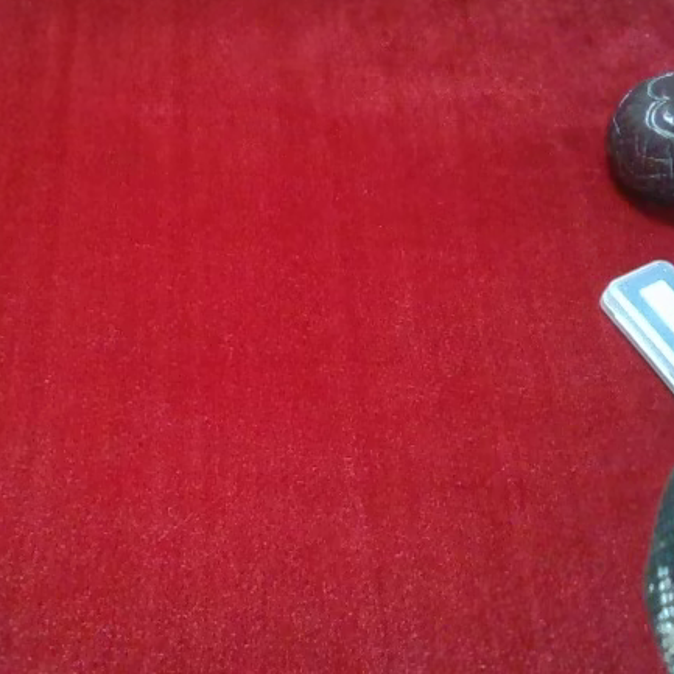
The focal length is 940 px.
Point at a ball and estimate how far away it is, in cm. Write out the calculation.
Pixel: (670, 139)
Opposite edges: (668, 72), (668, 203)
Size in pixels = 203 - 72 = 131 px
Real size ≈ 6.3 cm
Distance from the camera = focal length · real size / size in pixels = 940 · 6.3 / 131 = 45.2 cm
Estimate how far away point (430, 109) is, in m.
0.537
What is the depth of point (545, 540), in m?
0.378
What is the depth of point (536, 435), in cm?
40.8
